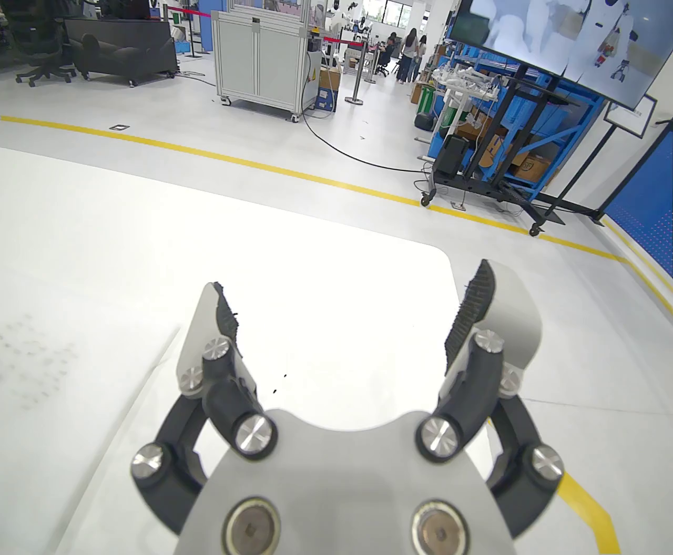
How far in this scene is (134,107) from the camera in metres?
2.42

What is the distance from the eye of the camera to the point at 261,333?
277 millimetres

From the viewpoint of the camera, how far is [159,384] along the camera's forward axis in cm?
22.2

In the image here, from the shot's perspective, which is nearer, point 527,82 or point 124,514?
point 124,514

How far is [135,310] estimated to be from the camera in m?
0.26

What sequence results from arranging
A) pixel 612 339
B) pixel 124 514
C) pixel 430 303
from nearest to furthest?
pixel 124 514 < pixel 430 303 < pixel 612 339

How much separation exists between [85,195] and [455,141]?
223.7 cm

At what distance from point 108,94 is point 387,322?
4.06m

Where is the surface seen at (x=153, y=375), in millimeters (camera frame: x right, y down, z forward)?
(-175, 105, 226)

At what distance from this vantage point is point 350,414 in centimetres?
24.1

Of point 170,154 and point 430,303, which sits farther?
point 170,154

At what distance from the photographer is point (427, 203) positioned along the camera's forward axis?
6.650ft

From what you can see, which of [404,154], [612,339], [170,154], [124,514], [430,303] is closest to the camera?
[124,514]

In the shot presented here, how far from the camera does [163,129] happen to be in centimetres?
216.5

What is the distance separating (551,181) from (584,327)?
1.74 metres

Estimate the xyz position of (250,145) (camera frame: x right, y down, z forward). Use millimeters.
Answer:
(-807, -1086, 2249)

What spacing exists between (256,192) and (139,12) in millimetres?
3296

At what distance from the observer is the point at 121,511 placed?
0.16 metres

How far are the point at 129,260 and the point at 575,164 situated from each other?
3270 mm

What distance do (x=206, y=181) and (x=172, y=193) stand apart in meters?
1.53

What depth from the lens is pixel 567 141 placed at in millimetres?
2113

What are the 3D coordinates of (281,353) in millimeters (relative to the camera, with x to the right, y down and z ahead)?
(-62, 95, 267)

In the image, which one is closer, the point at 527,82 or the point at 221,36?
the point at 527,82
